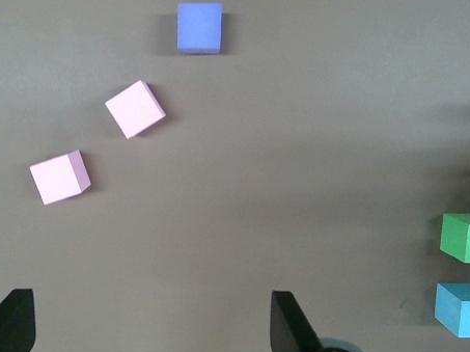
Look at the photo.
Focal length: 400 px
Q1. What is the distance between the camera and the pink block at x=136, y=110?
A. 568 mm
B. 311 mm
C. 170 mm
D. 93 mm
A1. A

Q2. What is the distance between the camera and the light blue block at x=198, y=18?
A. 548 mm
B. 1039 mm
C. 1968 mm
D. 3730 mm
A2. A

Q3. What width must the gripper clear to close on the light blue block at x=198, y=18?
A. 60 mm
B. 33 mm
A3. A

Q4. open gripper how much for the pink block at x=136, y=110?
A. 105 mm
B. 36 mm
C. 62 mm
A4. C

